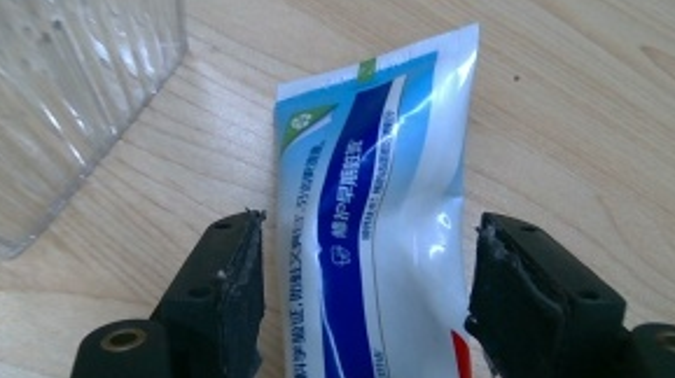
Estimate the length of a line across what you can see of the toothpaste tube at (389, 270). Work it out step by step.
True span ≈ 4.4 cm
Endpoints: (278, 272), (460, 270)
Span in pixels = √((460 - 278)² + (272 - 270)²) = 182 px
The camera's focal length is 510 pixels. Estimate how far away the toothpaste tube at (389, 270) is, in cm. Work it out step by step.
Depth = focal length × true span / span in pixels = 510 × 4.4 / 182 = 12.3 cm
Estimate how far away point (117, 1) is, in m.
0.100
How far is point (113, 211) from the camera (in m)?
0.132
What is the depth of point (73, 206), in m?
0.131
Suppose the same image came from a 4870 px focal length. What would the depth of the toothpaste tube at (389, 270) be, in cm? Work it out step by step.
Depth = focal length × true span / span in pixels = 4870 × 4.4 / 182 = 117.7 cm
